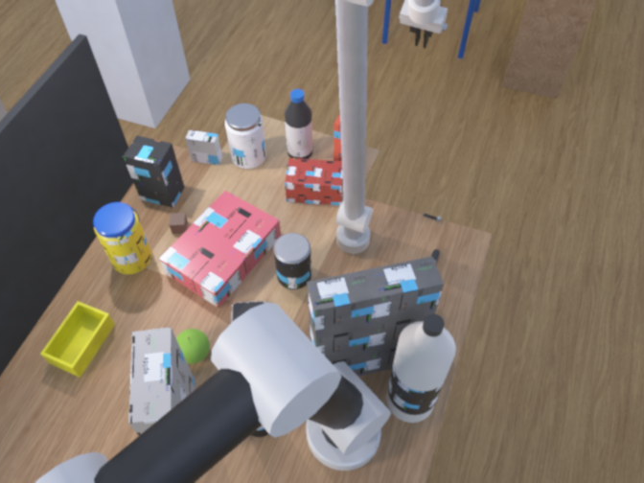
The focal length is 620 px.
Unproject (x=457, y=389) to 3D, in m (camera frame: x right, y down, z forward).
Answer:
(0.454, 0.497, 2.120)

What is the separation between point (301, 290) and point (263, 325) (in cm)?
62.5

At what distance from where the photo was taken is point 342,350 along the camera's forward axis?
3.550 ft

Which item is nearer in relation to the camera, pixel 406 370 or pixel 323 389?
pixel 323 389

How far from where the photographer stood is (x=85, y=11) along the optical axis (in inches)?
93.23

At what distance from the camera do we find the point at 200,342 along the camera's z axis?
1.18 metres

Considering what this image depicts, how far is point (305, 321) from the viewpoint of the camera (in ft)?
4.15

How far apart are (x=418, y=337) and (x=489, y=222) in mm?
1668

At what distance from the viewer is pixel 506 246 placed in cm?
244.6

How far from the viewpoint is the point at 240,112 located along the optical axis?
140.5cm

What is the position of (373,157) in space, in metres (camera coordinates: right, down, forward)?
(0.123, -0.202, 1.511)

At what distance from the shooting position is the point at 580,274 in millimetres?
2374

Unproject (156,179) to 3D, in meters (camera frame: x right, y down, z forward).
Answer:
(-0.365, -0.136, 1.354)

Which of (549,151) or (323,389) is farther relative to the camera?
(549,151)

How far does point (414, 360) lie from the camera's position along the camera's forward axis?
37.56 inches

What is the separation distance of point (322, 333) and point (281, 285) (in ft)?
1.03

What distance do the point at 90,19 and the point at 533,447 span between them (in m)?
2.23

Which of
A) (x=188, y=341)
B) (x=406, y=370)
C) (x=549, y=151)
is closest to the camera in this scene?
(x=406, y=370)

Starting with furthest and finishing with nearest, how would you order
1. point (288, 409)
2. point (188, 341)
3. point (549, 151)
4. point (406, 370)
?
point (549, 151)
point (188, 341)
point (406, 370)
point (288, 409)

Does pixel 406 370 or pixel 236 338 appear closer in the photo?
pixel 236 338

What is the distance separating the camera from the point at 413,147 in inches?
108.02

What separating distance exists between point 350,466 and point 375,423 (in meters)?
0.14

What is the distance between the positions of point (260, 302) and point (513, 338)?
4.123 ft
